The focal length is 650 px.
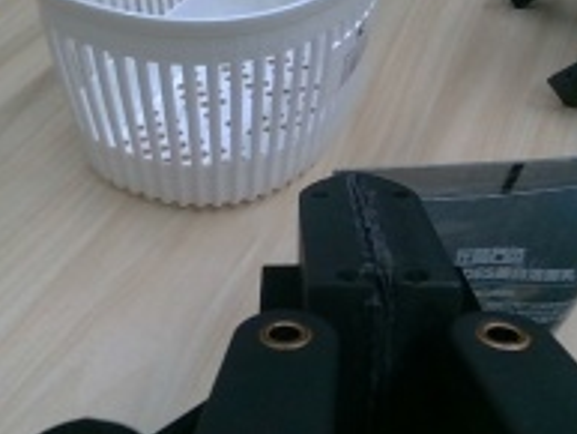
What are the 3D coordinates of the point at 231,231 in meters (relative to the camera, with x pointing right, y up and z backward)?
(-0.024, -0.006, -0.279)

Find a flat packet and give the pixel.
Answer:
[542, 222]

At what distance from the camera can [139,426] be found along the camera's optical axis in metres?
0.223

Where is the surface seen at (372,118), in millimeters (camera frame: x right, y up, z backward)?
(43, 51, -330)

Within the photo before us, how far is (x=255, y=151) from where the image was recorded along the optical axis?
25.8cm

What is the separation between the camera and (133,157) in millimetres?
261

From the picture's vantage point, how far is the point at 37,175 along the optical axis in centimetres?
29.3

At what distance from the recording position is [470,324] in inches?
2.95

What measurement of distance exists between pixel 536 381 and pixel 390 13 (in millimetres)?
359

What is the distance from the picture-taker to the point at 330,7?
0.729 feet

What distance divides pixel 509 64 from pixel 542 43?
3.3cm

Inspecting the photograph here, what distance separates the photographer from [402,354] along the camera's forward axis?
82 millimetres

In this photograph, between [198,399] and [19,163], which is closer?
[198,399]

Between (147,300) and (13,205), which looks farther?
(13,205)

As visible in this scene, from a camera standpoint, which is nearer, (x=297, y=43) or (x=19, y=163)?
(x=297, y=43)

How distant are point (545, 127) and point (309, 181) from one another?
0.132 m

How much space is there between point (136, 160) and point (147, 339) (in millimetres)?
72

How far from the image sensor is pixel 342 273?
84 millimetres
